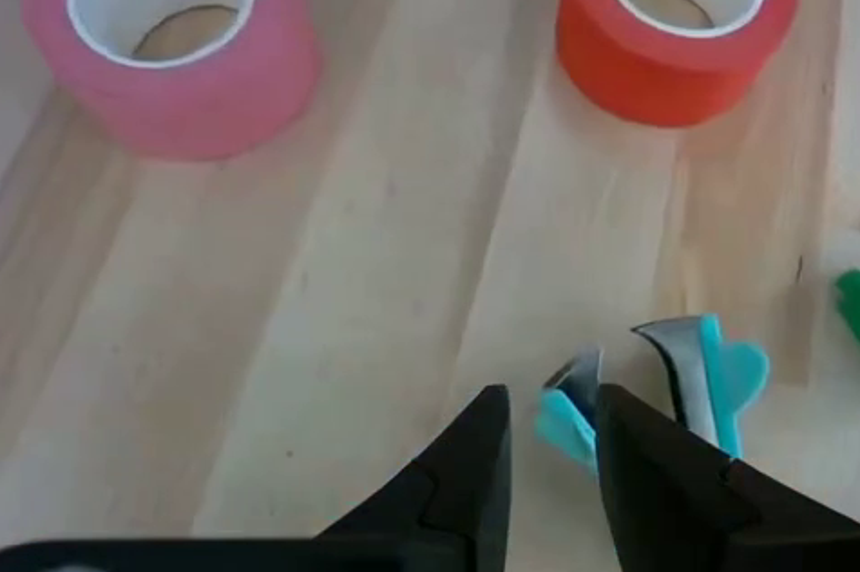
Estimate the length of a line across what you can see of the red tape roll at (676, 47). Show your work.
True span ≈ 5.4 cm
Edges: (558, 61), (768, 61)
Span in the image = 768 - 558 = 210 px
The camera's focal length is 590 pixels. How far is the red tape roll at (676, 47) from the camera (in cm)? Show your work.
Depth = focal length * true span / span in the image = 590 * 5.4 / 210 = 15.2 cm
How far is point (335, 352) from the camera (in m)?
0.136
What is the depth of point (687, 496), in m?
0.067
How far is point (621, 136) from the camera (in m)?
0.158
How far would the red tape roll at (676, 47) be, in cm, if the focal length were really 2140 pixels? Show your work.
Depth = focal length * true span / span in the image = 2140 * 5.4 / 210 = 55.0 cm
